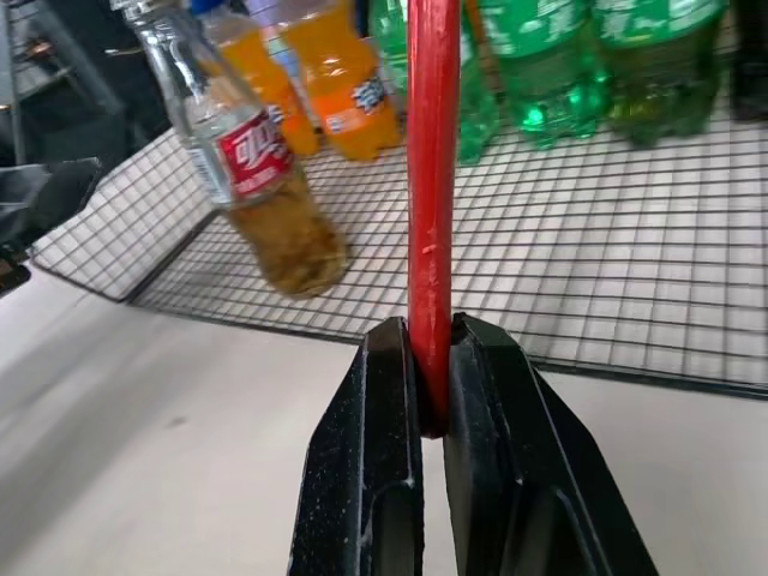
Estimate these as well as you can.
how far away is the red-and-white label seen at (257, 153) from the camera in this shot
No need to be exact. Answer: I'd say 25 centimeters.
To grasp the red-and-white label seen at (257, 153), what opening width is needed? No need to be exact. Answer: Close to 3 centimeters.
